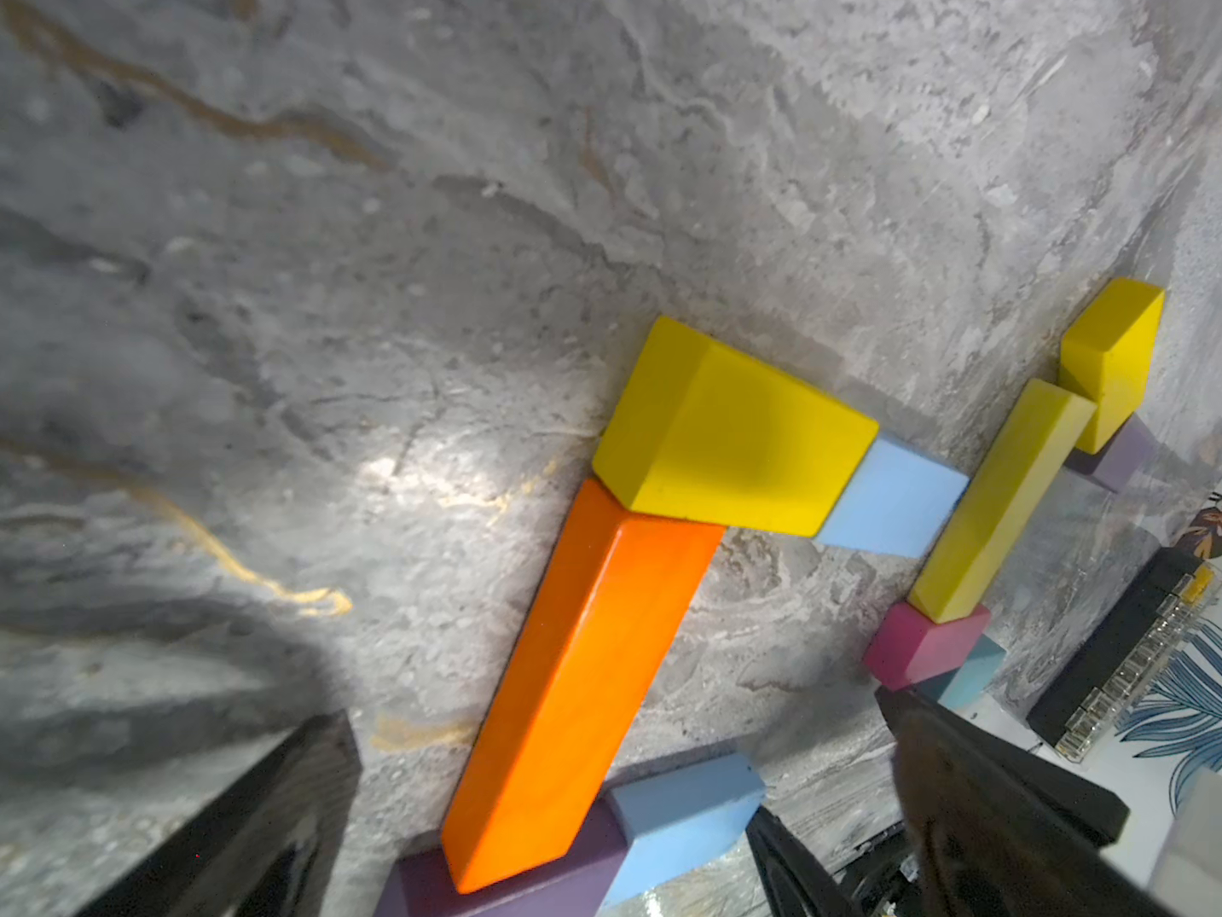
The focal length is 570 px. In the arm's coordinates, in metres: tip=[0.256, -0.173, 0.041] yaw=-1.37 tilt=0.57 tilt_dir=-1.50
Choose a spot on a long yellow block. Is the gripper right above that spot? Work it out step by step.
Long yellow block: pixel (1042, 426)
Spot straight below the gripper: (570, 664)
Error right in the picture ≈ 0.181 m
Error up in the picture ≈ -0.008 m, after correcting for the viewing angle (in raw pixels, the point is above the landing spot)
Picture right, in the arm's axes = (cos(yaw), sin(yaw)) = (cos(-1.37), sin(-1.37)) = (0.199, -0.980)
Picture up, in the arm's axes = (-sin(yaw), cos(yaw)) = (0.980, 0.199)
Move = error right · picture right + error up · picture up = 0.181 · (0.199, -0.980) + (-0.008) · (0.980, 0.199) = (0.028, -0.179) m
Goal = tip + move = (0.256, -0.173) + (0.028, -0.179) = (0.284, -0.352) m
Distance to move = √(0.028² + (-0.179)²) = 0.181 m
Lined up (within 0.02 m)? 0.181 ≥ 0.02, so no
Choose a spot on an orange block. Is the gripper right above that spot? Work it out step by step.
Orange block: pixel (628, 568)
Spot straight below the gripper: (570, 664)
Error right in the picture ≈ 0.012 m
Error up in the picture ≈ 0.018 m
Picture right, in the arm's axes = (cos(yaw), sin(yaw)) = (cos(-1.37), sin(-1.37)) = (0.199, -0.980)
Picture up, in the arm's axes = (-sin(yaw), cos(yaw)) = (0.980, 0.199)
Move = error right · picture right + error up · picture up = 0.012 · (0.199, -0.980) + 0.018 · (0.980, 0.199) = (0.020, -0.008) m
Goal = tip + move = (0.256, -0.173) + (0.020, -0.008) = (0.276, -0.181) m
Distance to move = √(0.020² + (-0.008)²) = 0.022 m
Lined up (within 0.02 m)? 0.022 ≥ 0.02, so no
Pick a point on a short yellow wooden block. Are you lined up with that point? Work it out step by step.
Short yellow wooden block: pixel (730, 443)
Spot straight below the gripper: (570, 664)
Error right in the picture ≈ 0.033 m
Error up in the picture ≈ 0.037 m
Picture right, in the arm's axes = (cos(yaw), sin(yaw)) = (cos(-1.37), sin(-1.37)) = (0.199, -0.980)
Picture up, in the arm's axes = (-sin(yaw), cos(yaw)) = (0.980, 0.199)
Move = error right · picture right + error up · picture up = 0.033 · (0.199, -0.980) + 0.037 · (0.980, 0.199) = (0.043, -0.025) m
Goal = tip + move = (0.256, -0.173) + (0.043, -0.025) = (0.299, -0.198) m
Distance to move = √(0.043² + (-0.025)²) = 0.050 m
Lined up (within 0.02 m)? 0.050 ≥ 0.02, so no
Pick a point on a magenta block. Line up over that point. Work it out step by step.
Magenta block: pixel (917, 650)
Spot straight below the gripper: (570, 664)
Error right in the picture ≈ 0.139 m
Error up in the picture ≈ -0.084 m, after correcting for the viewing angle (in raw pixels, the point is above the landing spot)
Picture right, in the arm's axes = (cos(yaw), sin(yaw)) = (cos(-1.37), sin(-1.37)) = (0.199, -0.980)
Picture up, in the arm's axes = (-sin(yaw), cos(yaw)) = (0.980, 0.199)
Move = error right · picture right + error up · picture up = 0.139 · (0.199, -0.980) + (-0.084) · (0.980, 0.199) = (-0.055, -0.153) m
Goal = tip + move = (0.256, -0.173) + (-0.055, -0.153) = (0.201, -0.326) m
Distance to move = √((-0.055)² + (-0.153)²) = 0.163 m
Already lined up (within 0.02 m)? 0.163 ≥ 0.02, so no
